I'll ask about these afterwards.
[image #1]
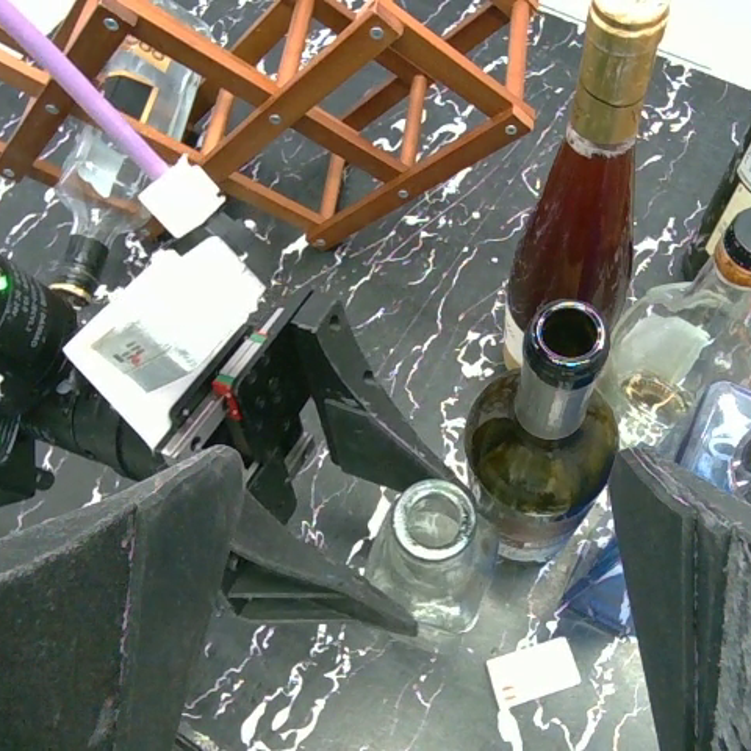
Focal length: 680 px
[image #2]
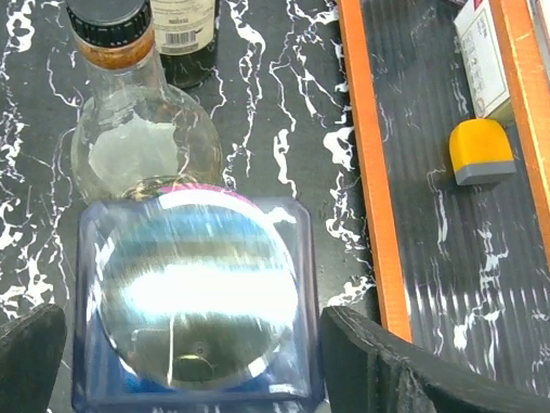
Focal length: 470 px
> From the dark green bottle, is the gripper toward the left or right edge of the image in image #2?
right
